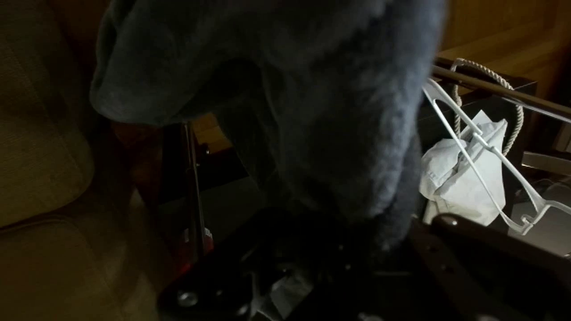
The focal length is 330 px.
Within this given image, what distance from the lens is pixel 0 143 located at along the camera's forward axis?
491mm

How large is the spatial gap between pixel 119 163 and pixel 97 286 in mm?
358

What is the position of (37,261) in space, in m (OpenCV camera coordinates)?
(-0.458, 0.183, 0.600)

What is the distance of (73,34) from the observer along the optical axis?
798 mm

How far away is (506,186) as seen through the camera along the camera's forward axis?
0.86 m

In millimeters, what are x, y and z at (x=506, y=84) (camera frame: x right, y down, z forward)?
(496, -177, 744)

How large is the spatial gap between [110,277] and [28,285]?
0.446ft

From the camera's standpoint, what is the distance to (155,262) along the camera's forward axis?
0.91m

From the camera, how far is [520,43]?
1246 millimetres

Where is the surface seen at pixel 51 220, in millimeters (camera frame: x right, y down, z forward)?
(-419, 104, 582)

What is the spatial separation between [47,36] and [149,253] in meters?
0.56

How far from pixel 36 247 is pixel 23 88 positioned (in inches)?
11.20

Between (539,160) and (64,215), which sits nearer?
(64,215)

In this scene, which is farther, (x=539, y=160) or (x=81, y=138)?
(x=539, y=160)

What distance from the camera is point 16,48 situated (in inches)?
19.55

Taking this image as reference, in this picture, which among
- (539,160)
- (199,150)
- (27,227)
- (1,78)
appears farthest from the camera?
(539,160)

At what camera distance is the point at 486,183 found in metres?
0.76

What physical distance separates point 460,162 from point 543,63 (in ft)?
3.13

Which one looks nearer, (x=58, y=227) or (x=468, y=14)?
(x=58, y=227)

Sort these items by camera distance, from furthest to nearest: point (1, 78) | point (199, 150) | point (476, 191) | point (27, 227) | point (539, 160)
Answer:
point (539, 160)
point (199, 150)
point (476, 191)
point (27, 227)
point (1, 78)

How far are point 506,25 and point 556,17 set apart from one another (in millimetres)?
241

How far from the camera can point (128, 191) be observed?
0.90 m

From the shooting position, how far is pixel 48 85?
551 mm
